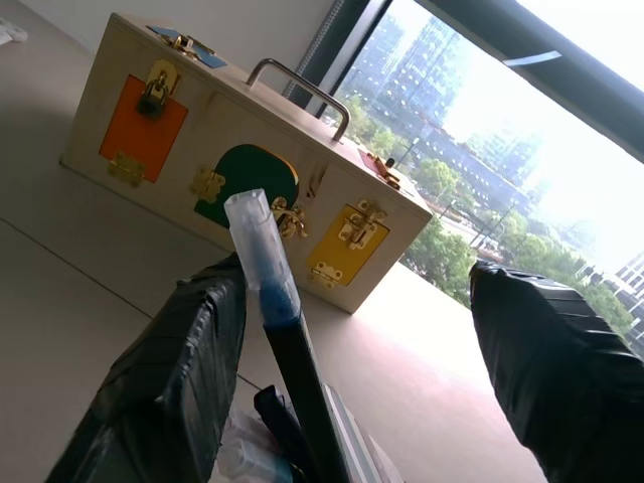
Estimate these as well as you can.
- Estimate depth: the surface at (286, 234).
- The depth is 33.2 centimeters.
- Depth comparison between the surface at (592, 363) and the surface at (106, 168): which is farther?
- The surface at (106, 168) is farther.
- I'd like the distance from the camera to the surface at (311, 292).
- Around 36.6 centimeters.
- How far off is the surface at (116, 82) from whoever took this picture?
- Roughly 28.4 centimeters.
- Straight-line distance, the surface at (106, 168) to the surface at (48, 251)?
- It's about 8.9 centimeters.
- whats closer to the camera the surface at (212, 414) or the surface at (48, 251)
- Closer: the surface at (212, 414)
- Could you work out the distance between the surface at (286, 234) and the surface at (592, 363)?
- Around 28.1 centimeters.
